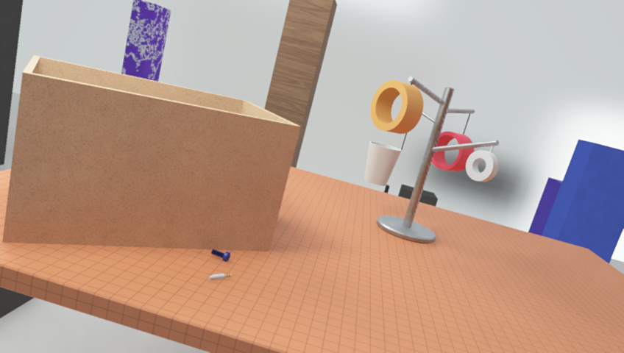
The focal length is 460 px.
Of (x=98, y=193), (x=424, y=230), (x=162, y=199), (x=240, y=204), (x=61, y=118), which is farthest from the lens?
(x=424, y=230)

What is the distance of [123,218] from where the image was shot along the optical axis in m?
0.649

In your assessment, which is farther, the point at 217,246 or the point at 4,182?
the point at 4,182

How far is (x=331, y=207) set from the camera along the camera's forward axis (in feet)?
3.791

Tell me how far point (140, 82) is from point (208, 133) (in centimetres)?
26.1

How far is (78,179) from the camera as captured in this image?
60.6 cm

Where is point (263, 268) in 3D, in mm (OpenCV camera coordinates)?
(-75, 143, 708)

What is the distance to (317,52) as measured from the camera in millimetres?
2130

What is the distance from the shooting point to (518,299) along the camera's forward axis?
2.815ft

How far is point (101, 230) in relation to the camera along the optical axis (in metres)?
0.640

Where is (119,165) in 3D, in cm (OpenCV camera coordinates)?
(-26.3, -1.6, 62.4)

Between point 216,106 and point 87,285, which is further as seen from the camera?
point 216,106

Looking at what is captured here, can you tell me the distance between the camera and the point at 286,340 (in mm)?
535

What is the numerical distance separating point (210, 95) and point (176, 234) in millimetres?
326

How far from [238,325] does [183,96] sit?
1.649 feet

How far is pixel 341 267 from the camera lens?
2.599 ft

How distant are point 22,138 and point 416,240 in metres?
0.789
